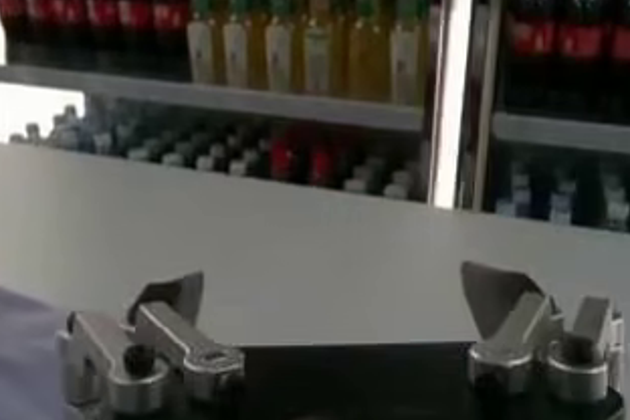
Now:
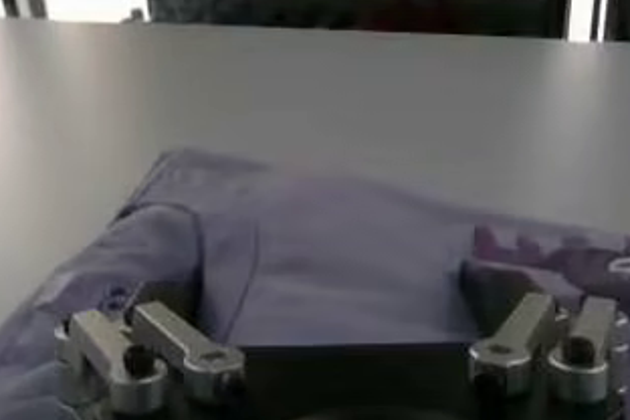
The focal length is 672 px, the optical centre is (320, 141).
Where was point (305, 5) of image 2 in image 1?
[224, 115]
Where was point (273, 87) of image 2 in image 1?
[105, 221]
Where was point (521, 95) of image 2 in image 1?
[297, 246]
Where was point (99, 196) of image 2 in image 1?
out of view
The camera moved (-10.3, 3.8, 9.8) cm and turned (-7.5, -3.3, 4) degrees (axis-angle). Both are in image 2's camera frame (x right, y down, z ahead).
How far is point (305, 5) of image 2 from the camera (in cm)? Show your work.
In image 1: (224, 115)
Lens distortion: small
Without the rotation = (224, 115) rotated by (7.5, 3.3, -4) degrees = (258, 32)
Disparity in x = 258 − 305 = -47 px
Pixels from centre = 258 − 320 = -62 px
Depth = (focal length × move right − pixels from centre × move ahead) ÷ disparity = (672 × (-10.3) − (-62) × 9.8) ÷ (-47) = (-6921.6 − (-607.6)) ÷ (-47) = -6314 ÷ (-47) = 134.3 cm
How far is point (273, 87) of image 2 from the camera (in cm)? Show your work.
In image 1: (105, 221)
Lens distortion: small
Without the rotation = (105, 221) rotated by (7.5, 3.3, -4) degrees = (151, 145)
Disparity in x = 151 − 273 = -122 px
Pixels from centre = 151 − 320 = -169 px
Depth = (focal length × move right − pixels from centre × move ahead) ÷ disparity = (672 × (-10.3) − (-169) × 9.8) ÷ (-122) = (-6921.6 − (-1656.2)) ÷ (-122) = -5265.4 ÷ (-122) = 43.2 cm
